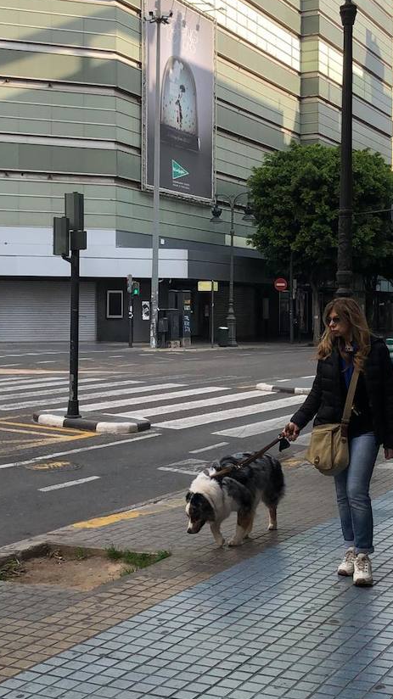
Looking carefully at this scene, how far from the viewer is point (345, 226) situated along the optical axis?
1351cm

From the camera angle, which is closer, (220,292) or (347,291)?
(347,291)

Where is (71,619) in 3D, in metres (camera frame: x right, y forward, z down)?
(-0.67, 5.32, 1.44)

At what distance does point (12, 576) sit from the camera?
660 centimetres

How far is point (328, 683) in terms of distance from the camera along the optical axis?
440cm

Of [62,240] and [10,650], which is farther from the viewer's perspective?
[62,240]

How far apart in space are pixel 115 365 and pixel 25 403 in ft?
37.5

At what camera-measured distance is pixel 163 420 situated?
15.4 meters

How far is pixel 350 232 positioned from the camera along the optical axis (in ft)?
45.1

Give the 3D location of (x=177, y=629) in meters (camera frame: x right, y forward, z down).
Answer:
(-0.10, 5.16, 1.45)

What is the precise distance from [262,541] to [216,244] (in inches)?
1863

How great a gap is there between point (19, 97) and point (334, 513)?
3934cm

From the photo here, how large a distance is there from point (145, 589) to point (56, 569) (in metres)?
1.10

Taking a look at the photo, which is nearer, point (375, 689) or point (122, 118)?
point (375, 689)

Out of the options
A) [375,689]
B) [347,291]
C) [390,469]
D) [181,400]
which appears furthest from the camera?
[181,400]

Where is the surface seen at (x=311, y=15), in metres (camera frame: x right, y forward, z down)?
(7.80, 65.27, -22.78)

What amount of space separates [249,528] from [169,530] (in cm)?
79

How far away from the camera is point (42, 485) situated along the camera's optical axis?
996 centimetres

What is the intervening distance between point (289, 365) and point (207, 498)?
77.3 ft

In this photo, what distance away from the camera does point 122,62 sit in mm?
46196

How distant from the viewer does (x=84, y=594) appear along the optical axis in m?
5.80

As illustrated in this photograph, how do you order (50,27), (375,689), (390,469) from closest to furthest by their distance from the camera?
(375,689) → (390,469) → (50,27)

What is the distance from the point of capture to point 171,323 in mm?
43582
